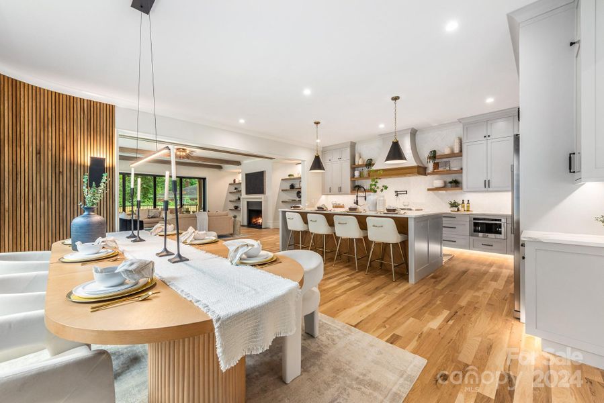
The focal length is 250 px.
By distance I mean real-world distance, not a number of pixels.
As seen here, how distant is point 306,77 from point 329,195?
4.68 metres

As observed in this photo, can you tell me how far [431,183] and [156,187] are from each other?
392 inches

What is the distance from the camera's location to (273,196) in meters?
9.17

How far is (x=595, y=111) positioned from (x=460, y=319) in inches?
72.1

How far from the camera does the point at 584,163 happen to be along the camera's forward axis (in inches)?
65.5

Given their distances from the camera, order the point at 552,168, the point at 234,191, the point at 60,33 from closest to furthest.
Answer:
the point at 552,168 < the point at 60,33 < the point at 234,191

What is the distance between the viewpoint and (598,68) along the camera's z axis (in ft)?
5.26

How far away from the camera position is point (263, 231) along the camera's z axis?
848cm

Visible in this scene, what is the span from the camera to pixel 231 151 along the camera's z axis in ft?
18.8

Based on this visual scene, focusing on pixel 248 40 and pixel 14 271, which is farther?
pixel 248 40

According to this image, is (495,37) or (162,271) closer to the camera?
(162,271)

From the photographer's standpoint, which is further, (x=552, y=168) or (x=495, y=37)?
(x=495, y=37)

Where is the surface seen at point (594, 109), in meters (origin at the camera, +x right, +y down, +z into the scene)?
(1.90, -0.60, 1.63)

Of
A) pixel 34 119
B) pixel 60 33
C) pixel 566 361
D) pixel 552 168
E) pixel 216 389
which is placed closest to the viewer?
pixel 216 389

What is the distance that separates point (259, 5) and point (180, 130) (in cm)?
332

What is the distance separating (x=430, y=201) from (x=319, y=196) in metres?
3.02

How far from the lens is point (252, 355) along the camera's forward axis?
1805 millimetres

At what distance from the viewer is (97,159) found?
3873 mm

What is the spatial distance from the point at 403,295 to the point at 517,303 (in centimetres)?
100

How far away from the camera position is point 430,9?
2.11m

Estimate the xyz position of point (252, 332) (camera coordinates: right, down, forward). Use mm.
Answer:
(-166, 439, 836)

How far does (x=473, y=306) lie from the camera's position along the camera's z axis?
2537mm

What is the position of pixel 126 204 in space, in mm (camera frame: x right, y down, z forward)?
(-7330, 126, 10453)
